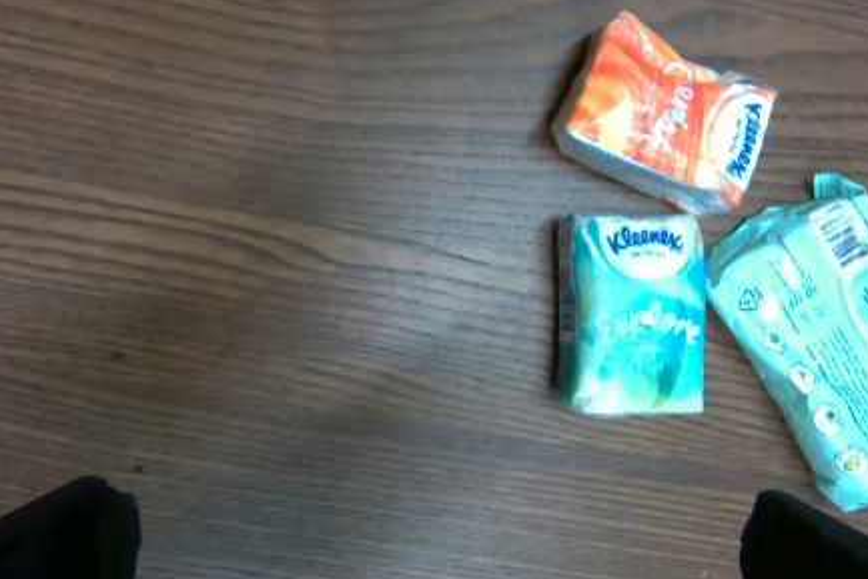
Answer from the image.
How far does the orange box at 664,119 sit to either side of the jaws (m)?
Right: 0.085 meters.
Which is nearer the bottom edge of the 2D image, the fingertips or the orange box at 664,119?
The fingertips.
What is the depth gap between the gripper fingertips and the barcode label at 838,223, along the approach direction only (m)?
0.169 meters.
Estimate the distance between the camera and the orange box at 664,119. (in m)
0.239 meters.
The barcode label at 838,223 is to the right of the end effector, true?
Yes.
